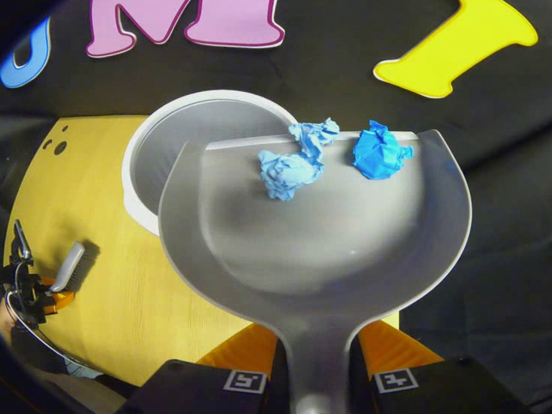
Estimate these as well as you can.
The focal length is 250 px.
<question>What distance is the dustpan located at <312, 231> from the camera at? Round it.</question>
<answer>Roughly 0.17 m</answer>
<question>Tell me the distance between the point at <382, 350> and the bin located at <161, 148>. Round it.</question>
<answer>Roughly 0.36 m</answer>
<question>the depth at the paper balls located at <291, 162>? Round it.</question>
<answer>Roughly 0.18 m</answer>
